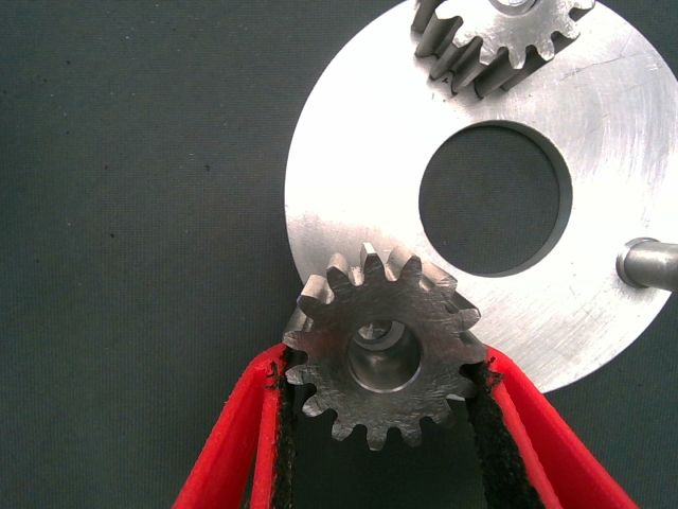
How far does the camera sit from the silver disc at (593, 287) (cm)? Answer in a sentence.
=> The z-distance from the camera to the silver disc at (593, 287) is 13.4 cm.
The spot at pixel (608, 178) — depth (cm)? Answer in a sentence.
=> From the viewpoint of this photo, the spot at pixel (608, 178) is 13.0 cm away.
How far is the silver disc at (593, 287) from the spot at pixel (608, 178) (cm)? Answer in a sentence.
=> As the crow flies, the silver disc at (593, 287) to the spot at pixel (608, 178) is 3.6 cm.
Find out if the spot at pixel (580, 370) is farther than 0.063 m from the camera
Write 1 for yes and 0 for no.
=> 1
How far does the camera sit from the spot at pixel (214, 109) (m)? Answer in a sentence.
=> From the viewpoint of this photo, the spot at pixel (214, 109) is 0.132 m away.
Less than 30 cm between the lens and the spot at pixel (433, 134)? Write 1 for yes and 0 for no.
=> 1
